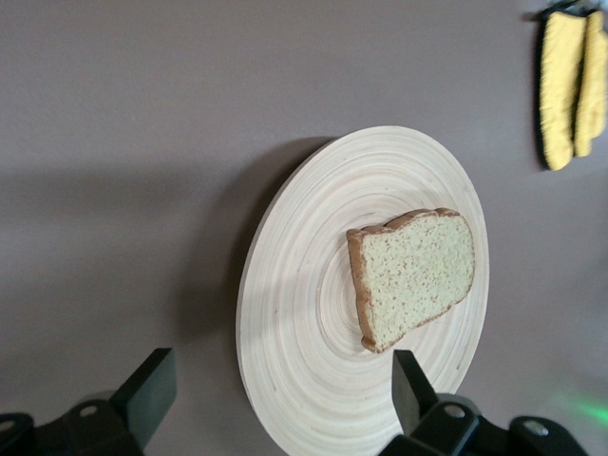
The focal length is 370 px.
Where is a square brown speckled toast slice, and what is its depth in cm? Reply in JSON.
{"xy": [413, 275], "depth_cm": 34.8}
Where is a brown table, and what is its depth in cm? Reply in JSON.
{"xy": [123, 143], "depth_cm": 22.9}
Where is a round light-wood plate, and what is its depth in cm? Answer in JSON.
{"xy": [313, 313], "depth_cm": 30.9}
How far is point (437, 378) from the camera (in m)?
0.386
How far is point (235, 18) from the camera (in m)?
0.265
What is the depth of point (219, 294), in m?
0.274
